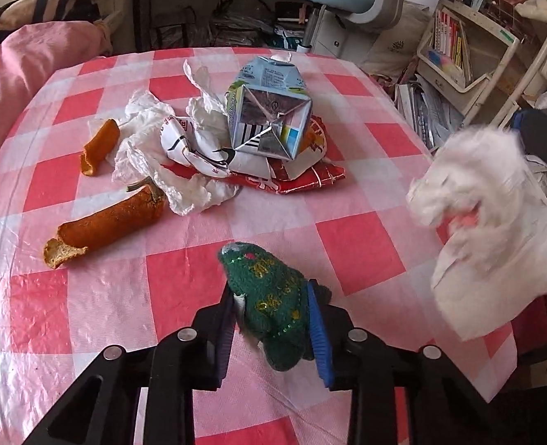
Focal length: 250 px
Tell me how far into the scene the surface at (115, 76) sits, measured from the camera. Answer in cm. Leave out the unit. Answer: 22.7
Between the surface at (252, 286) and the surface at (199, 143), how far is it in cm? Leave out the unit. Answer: 9.5
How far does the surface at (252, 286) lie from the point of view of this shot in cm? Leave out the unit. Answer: 10.6
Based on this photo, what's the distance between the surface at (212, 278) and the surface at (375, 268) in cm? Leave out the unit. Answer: 10.8
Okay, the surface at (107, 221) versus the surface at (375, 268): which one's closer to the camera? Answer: surface at (107, 221)
